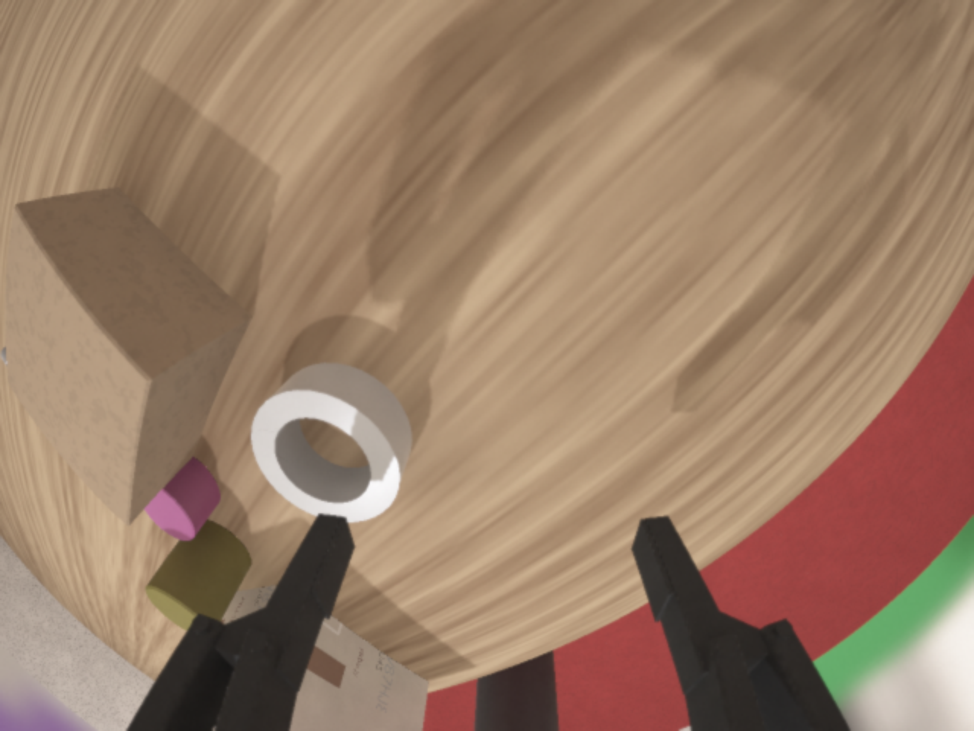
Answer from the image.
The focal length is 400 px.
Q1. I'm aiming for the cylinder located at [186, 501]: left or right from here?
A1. Left.

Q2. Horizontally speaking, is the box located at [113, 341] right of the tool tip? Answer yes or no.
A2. No.

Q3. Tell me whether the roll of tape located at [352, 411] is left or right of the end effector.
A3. Left.

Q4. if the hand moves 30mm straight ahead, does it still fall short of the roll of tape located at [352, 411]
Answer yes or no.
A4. No.

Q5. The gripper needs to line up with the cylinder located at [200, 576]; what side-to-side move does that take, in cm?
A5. 12.8cm left.

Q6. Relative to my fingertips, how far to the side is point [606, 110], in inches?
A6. 1.1in right.

